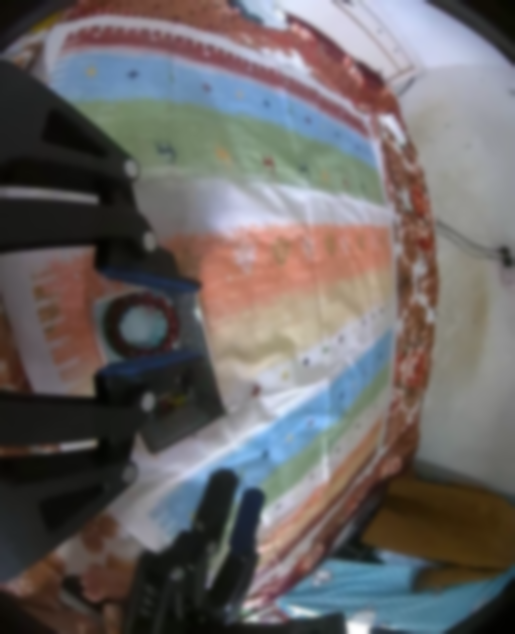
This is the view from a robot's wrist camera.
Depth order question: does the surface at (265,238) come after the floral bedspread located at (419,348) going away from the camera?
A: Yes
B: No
B
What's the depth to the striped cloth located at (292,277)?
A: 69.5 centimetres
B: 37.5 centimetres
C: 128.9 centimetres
B
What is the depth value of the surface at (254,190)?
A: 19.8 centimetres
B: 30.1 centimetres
B
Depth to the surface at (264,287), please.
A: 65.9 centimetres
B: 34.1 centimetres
B
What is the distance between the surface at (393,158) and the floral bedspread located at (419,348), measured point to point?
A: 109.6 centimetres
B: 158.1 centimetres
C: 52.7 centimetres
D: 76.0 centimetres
D
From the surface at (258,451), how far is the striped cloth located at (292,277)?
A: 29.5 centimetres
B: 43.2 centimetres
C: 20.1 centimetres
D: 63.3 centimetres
A
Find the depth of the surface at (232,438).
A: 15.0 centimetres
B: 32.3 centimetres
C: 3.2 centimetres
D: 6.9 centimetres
B
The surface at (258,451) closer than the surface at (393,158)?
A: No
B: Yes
B
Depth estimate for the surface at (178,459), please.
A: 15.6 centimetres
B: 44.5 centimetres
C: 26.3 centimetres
C
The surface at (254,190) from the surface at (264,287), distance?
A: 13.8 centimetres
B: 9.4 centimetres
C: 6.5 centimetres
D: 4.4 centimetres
A
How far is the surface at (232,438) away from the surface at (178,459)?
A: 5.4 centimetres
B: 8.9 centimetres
B
